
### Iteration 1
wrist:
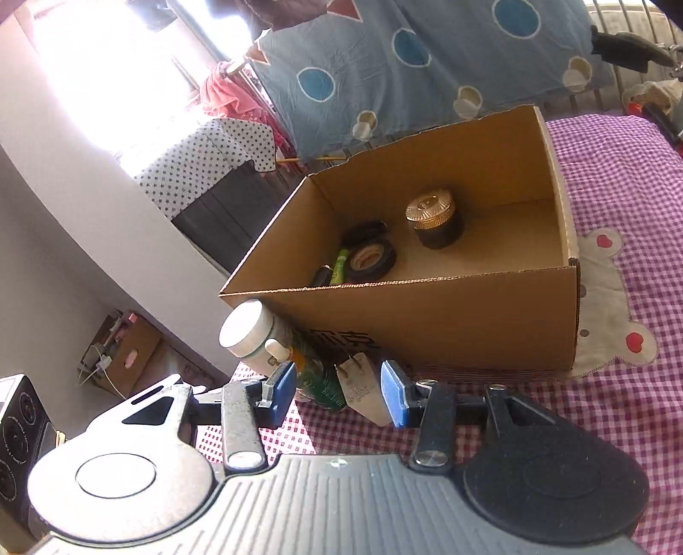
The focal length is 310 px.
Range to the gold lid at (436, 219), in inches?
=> It's 11.7 inches away.
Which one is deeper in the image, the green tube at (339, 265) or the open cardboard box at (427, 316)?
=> The green tube, it's more distant.
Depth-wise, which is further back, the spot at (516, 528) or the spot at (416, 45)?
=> The farther one is the spot at (416, 45).
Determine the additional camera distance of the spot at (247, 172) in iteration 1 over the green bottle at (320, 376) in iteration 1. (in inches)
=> By about 37.6 inches.

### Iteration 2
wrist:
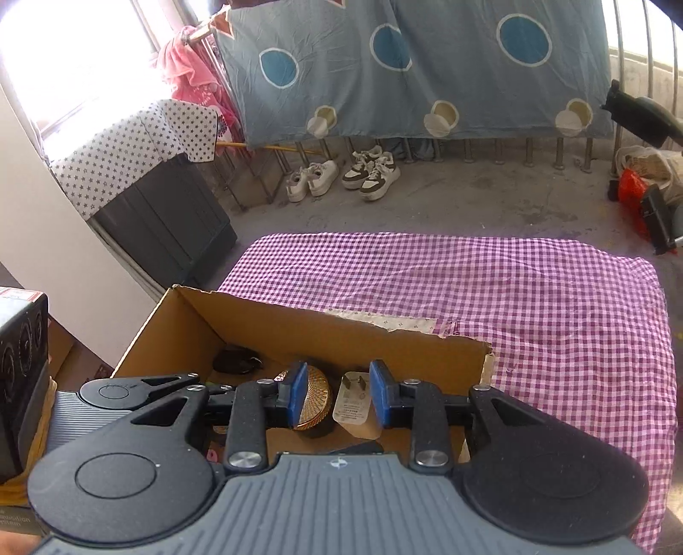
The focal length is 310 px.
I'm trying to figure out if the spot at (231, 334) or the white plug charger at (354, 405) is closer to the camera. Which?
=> I'd say the white plug charger at (354, 405).
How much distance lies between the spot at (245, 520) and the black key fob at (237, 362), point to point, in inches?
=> They're about 11.7 inches apart.
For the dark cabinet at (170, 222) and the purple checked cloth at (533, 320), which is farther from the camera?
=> The farther one is the dark cabinet.
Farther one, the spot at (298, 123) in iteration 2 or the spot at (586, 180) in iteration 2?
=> The spot at (298, 123) in iteration 2 is farther.
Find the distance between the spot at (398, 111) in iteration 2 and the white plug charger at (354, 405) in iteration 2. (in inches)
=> approx 48.8 inches
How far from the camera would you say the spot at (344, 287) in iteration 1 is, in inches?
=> Roughly 7.4 inches from the viewpoint.
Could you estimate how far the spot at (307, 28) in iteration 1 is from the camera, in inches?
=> Looks like 43.5 inches.
